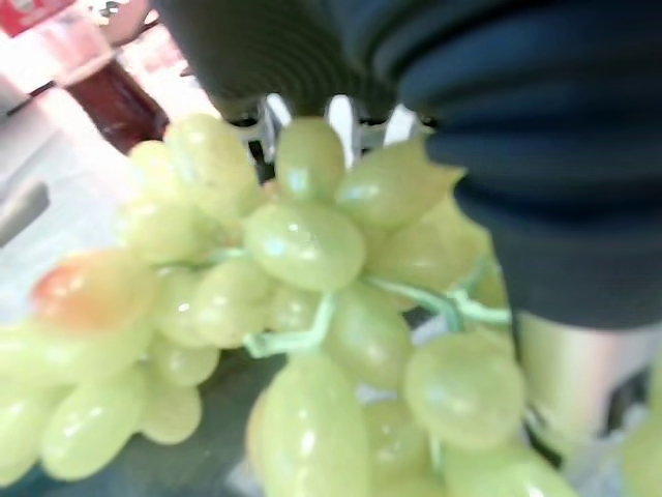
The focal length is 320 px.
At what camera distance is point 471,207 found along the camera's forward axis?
0.06 meters

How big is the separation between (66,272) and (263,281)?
0.06 meters

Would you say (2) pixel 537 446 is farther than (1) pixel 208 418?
No

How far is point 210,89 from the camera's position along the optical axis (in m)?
0.08

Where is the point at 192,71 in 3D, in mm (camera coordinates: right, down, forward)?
(-34, -44, 75)

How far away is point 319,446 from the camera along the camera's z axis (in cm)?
8.0

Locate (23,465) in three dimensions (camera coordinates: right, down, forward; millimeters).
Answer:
(-113, 71, 112)

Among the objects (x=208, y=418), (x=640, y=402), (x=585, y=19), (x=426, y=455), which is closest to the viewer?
(x=585, y=19)

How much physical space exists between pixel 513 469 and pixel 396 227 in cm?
7.1

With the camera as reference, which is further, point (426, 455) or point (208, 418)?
point (208, 418)

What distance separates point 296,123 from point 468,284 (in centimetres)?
7.7

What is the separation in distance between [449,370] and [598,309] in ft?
0.10

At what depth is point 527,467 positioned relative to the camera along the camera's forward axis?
2.93 inches

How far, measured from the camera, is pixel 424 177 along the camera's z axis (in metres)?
0.10

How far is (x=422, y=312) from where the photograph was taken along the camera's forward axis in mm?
152

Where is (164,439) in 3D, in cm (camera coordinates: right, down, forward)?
(-7.1, 7.1, 13.1)

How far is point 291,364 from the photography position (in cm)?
9.8

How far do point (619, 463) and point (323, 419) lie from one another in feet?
0.23

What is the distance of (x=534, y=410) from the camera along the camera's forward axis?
7.3 cm

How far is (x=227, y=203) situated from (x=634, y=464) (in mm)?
134

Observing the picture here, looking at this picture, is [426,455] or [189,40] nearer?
[189,40]

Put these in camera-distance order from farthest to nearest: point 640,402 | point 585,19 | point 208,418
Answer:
point 208,418
point 640,402
point 585,19

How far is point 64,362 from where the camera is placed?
104mm
